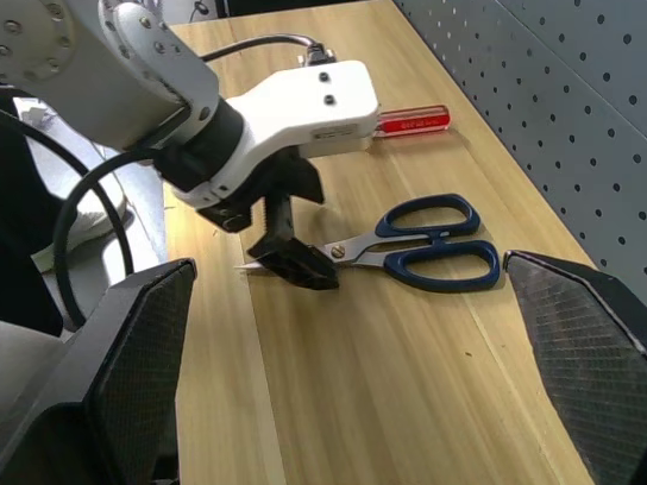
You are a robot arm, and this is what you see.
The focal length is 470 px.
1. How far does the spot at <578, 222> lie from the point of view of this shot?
343 mm
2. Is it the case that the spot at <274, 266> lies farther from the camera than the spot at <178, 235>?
no
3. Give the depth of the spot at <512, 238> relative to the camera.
351 mm
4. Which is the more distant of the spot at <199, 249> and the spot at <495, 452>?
the spot at <199, 249>
